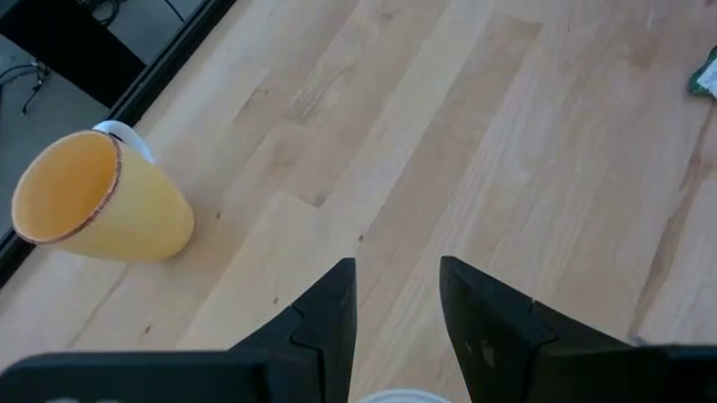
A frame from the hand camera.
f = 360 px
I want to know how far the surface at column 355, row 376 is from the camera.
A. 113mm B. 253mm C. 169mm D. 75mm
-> B. 253mm
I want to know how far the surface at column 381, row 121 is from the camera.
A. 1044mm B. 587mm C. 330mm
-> C. 330mm
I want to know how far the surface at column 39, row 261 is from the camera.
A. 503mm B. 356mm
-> B. 356mm
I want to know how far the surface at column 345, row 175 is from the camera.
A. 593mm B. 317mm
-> B. 317mm
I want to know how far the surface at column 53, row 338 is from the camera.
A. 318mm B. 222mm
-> A. 318mm
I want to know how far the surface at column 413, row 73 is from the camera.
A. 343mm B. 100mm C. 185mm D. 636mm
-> A. 343mm
